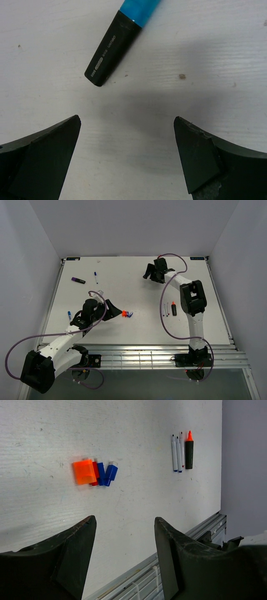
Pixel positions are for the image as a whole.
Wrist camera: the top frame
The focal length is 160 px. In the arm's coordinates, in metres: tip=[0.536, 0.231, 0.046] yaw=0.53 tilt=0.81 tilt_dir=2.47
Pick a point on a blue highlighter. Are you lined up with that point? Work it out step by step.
Blue highlighter: at (110, 52)
Spot straight below the gripper: (136, 114)
Gap right in the picture ≈ -0.021 m
Gap up in the picture ≈ 0.063 m
Picture right, in the arm's axes = (cos(yaw), sin(yaw)) = (cos(0.53), sin(0.53)) = (0.863, 0.506)
Picture up, in the arm's axes = (-sin(yaw), cos(yaw)) = (-0.506, 0.863)
Move = gap right * picture right + gap up * picture up = -0.021 * (0.863, 0.506) + 0.063 * (-0.506, 0.863) = (-0.050, 0.044) m
Goal = tip + move = (0.536, 0.231) + (-0.050, 0.044) = (0.486, 0.275) m
Length of the move = sqrt((-0.050)^2 + 0.044^2) = 0.067 m
Lined up (within 0.02 m)? 0.067 >= 0.02, so no
